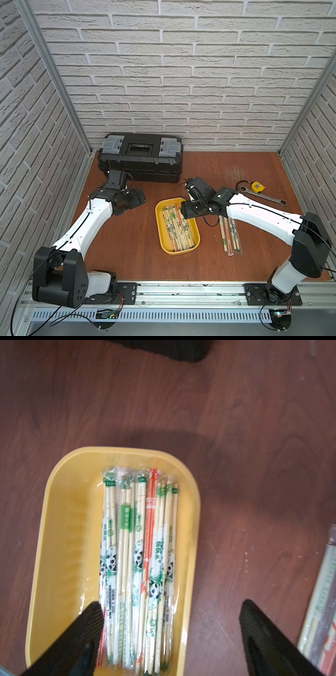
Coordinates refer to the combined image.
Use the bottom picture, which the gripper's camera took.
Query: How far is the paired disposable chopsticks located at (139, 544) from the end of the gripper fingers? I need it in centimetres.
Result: 13.0 centimeters away.
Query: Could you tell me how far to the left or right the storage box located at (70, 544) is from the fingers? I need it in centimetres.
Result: Estimate: 13.1 centimeters to the left.
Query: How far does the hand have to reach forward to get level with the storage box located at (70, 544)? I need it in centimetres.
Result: About 12.5 centimeters along the axis.
